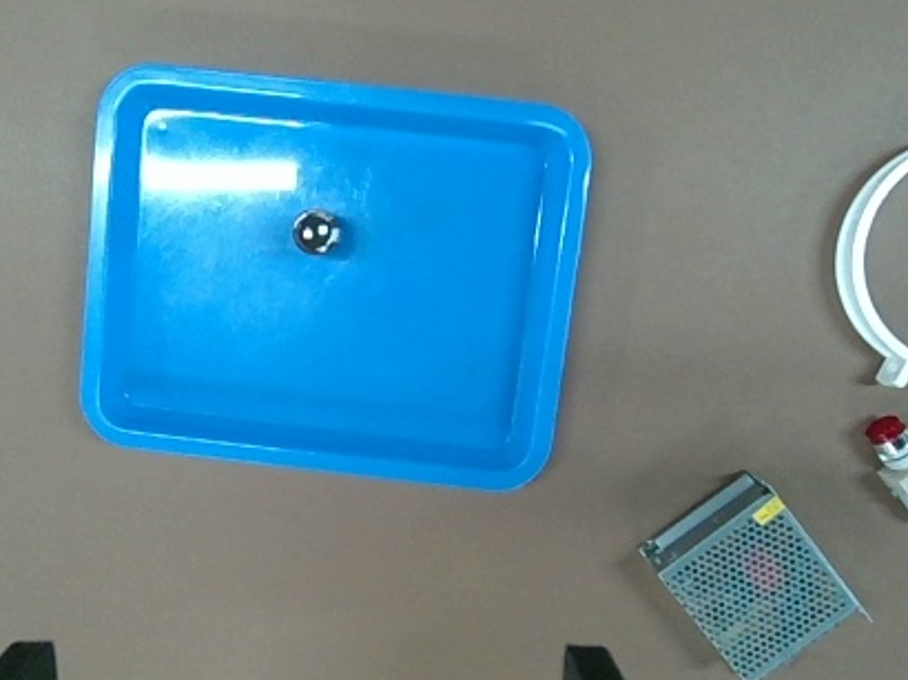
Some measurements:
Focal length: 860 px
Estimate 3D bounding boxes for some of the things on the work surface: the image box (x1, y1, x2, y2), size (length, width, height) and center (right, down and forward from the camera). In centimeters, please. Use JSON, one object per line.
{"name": "blue plastic tray", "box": [80, 66, 591, 490], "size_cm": [33.1, 26.1, 2.9], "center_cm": [-8.7, -4.1, 59.8]}

